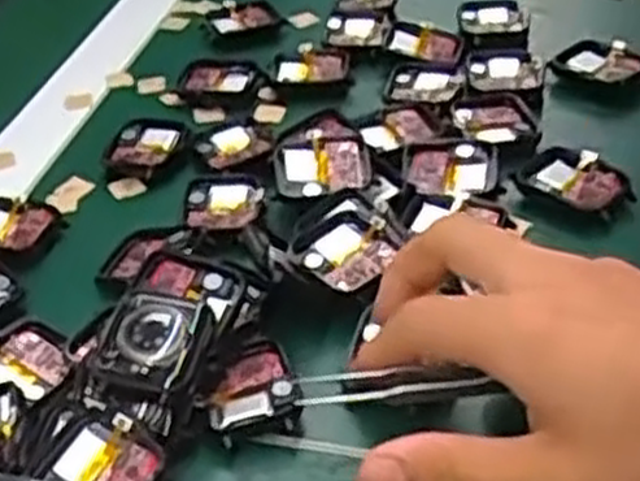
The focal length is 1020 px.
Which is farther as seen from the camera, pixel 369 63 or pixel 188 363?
pixel 369 63

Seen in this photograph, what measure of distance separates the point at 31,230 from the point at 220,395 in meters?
0.141

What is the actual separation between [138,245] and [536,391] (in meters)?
0.203

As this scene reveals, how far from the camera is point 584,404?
0.294 m

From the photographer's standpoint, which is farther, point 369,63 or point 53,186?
point 369,63

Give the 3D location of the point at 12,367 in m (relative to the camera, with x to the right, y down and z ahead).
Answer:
(-0.118, 0.049, 0.384)

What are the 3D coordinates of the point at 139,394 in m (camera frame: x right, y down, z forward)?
(-0.062, 0.053, 0.347)

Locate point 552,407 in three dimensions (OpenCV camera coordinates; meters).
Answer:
(0.067, 0.048, 0.300)

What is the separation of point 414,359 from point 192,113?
249 mm

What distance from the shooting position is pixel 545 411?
0.987ft

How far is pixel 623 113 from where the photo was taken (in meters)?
0.543

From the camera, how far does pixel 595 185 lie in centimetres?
46.5

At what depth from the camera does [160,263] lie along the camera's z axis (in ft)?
1.281

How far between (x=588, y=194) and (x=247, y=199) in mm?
152

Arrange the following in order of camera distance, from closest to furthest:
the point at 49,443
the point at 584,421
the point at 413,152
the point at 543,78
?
the point at 584,421 → the point at 49,443 → the point at 413,152 → the point at 543,78

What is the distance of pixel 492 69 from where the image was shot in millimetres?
554

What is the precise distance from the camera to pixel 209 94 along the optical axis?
54.9cm

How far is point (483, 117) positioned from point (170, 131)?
0.514ft

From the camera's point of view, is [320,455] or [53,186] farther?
[53,186]

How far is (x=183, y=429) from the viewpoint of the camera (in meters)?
0.354

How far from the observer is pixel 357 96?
0.555 meters

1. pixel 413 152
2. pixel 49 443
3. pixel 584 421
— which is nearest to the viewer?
pixel 584 421

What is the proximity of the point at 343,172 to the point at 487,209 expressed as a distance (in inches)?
2.58
